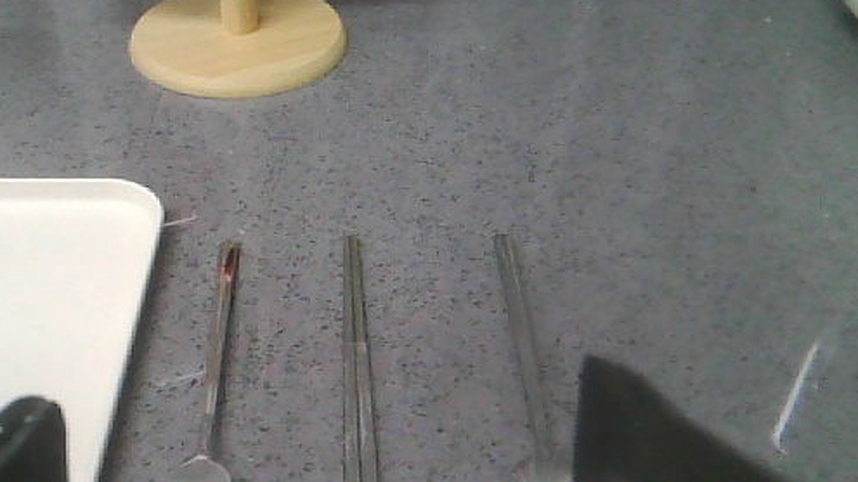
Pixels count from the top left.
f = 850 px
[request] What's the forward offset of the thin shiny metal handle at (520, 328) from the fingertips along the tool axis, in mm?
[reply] around 241 millimetres
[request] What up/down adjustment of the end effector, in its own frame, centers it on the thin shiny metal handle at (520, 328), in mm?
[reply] down by 109 millimetres
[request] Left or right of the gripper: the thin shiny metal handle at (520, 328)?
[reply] right
